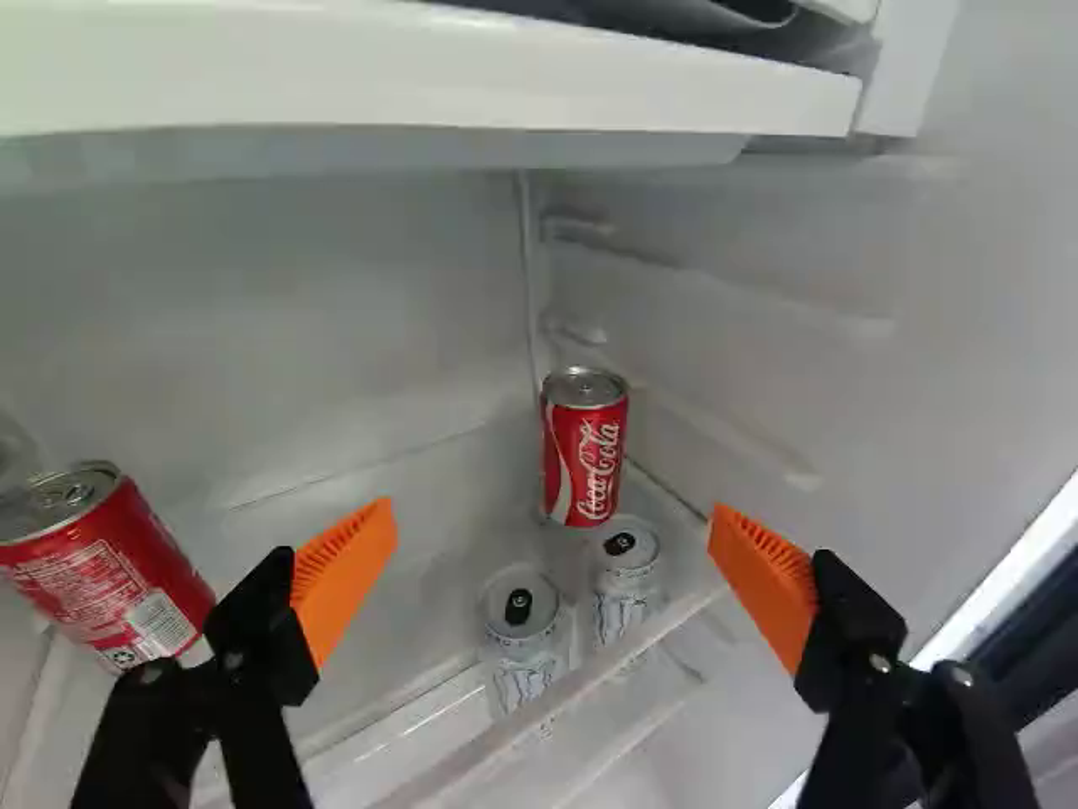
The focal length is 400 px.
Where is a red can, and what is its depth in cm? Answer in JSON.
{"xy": [585, 400], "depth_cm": 24.2}
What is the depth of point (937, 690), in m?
0.096
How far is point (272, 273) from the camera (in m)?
0.278
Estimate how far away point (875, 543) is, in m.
0.200
